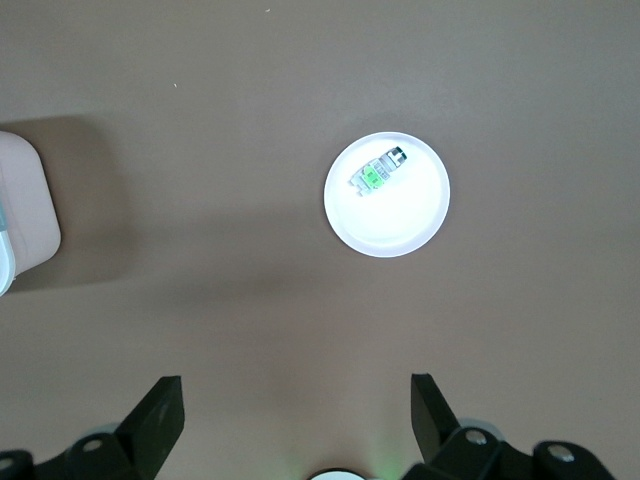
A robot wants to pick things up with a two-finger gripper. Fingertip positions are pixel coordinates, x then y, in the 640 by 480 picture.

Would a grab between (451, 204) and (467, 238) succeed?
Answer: No

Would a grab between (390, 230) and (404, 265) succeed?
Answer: Yes

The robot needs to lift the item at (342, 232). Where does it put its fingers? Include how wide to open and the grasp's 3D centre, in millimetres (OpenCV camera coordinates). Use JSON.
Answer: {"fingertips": [[343, 169], [380, 199]], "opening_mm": 71, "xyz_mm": [59, -85, 573]}

